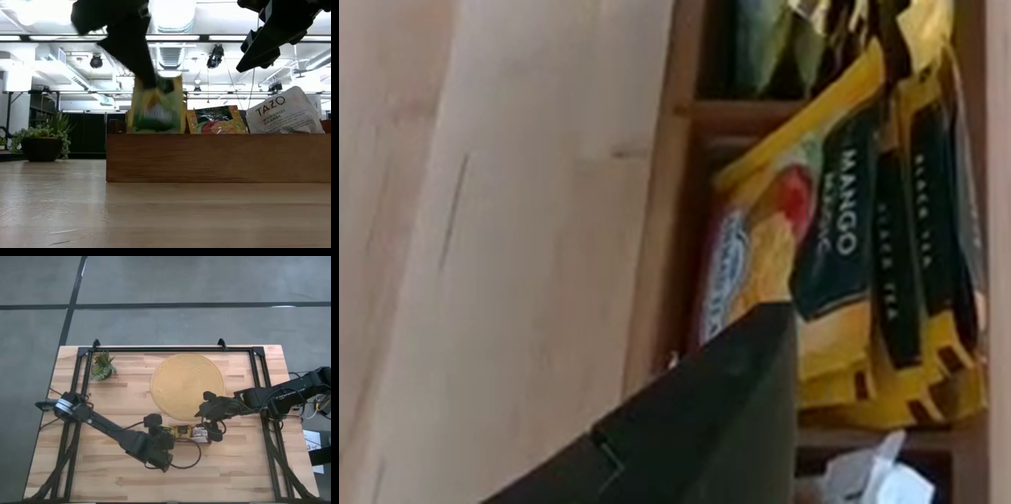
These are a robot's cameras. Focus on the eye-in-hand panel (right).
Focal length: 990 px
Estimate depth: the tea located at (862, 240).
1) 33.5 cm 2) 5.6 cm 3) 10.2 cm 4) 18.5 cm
4) 18.5 cm

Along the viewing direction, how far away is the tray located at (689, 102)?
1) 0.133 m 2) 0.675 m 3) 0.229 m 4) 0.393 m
3) 0.229 m

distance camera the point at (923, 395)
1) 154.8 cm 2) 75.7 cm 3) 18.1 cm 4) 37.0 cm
3) 18.1 cm

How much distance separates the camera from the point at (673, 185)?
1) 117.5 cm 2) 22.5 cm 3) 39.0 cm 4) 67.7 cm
2) 22.5 cm

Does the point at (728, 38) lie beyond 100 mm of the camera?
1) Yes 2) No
1) Yes

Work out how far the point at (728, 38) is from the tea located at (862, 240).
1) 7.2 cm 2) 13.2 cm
1) 7.2 cm

